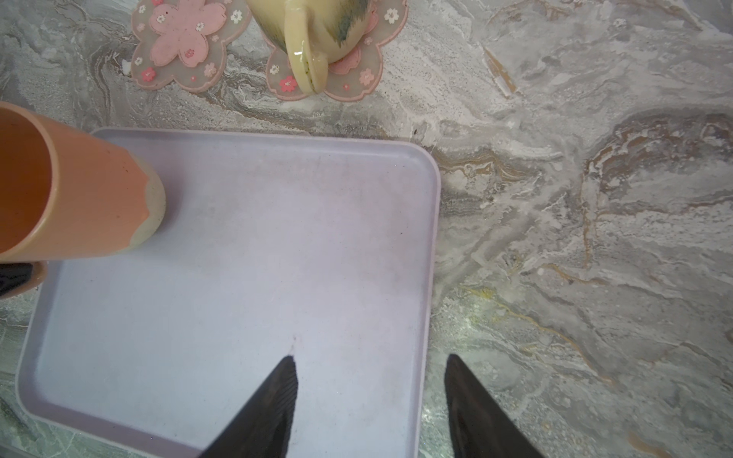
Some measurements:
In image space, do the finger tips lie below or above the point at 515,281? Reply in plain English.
In the photo, the finger tips are below the point at 515,281.
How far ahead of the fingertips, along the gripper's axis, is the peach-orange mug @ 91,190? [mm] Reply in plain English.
The peach-orange mug @ 91,190: 107 mm.
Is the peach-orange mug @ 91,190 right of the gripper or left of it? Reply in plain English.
Left.
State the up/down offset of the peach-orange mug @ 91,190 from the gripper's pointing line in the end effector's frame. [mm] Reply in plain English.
Shift 27 mm up to line up.
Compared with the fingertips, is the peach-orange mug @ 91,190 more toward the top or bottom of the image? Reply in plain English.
The peach-orange mug @ 91,190 is closer to the top edge than the fingertips.
